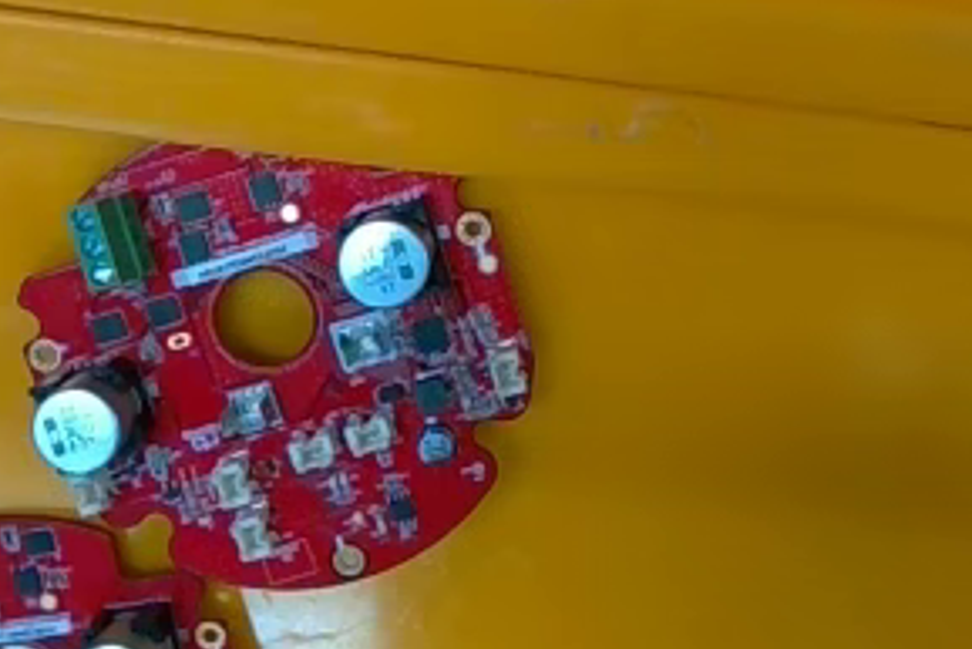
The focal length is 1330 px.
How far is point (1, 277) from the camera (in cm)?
25.0
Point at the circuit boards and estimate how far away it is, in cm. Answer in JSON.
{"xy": [277, 361], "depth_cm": 25.2}
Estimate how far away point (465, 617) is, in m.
0.279
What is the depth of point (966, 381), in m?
0.264
